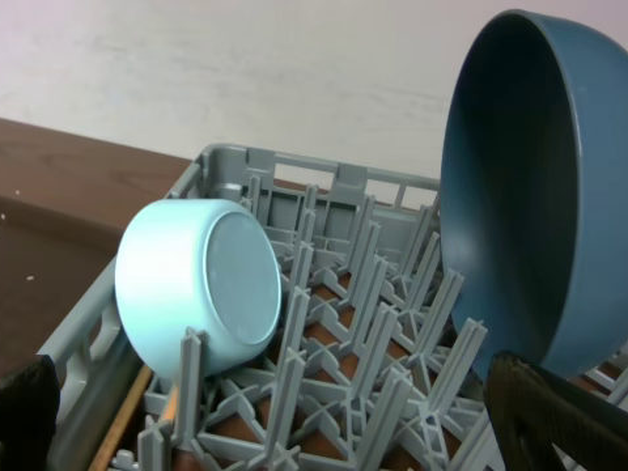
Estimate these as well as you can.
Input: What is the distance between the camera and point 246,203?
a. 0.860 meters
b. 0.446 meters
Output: b
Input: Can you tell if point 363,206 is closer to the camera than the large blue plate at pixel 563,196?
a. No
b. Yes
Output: a
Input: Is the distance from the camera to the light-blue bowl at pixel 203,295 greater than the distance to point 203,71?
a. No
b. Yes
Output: a
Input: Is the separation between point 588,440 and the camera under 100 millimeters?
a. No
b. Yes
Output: b
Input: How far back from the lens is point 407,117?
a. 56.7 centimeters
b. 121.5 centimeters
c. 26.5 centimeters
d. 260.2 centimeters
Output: a
